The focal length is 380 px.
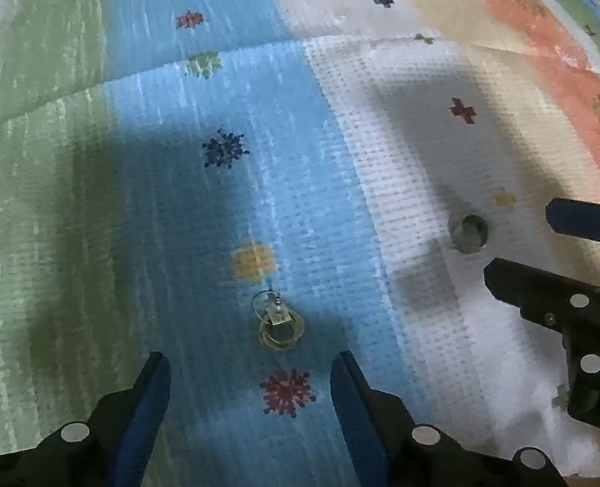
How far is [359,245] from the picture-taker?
0.571 ft

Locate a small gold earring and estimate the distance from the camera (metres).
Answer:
(278, 326), 0.158 metres

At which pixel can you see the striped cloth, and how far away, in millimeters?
(45, 119), 176 millimeters

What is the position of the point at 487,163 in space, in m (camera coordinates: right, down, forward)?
(0.109, -0.047, 0.199)

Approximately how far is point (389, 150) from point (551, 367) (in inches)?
5.76

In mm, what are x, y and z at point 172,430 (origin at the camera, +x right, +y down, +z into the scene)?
(-50, 75, 135)

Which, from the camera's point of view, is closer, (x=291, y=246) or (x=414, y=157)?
(x=291, y=246)

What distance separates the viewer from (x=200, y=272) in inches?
6.33

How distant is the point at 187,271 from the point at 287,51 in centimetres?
14.3

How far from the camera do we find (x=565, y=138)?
22.3 centimetres

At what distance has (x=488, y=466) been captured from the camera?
7.1 centimetres

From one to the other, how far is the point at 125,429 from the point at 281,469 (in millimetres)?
86

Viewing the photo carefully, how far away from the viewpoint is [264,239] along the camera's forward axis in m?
0.17

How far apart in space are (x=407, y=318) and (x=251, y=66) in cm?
15.7

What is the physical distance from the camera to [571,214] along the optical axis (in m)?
0.15

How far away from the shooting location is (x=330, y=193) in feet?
0.59

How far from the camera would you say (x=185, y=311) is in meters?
0.15

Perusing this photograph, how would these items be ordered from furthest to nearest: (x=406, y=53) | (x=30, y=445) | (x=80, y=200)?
1. (x=406, y=53)
2. (x=80, y=200)
3. (x=30, y=445)

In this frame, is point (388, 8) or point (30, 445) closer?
point (30, 445)
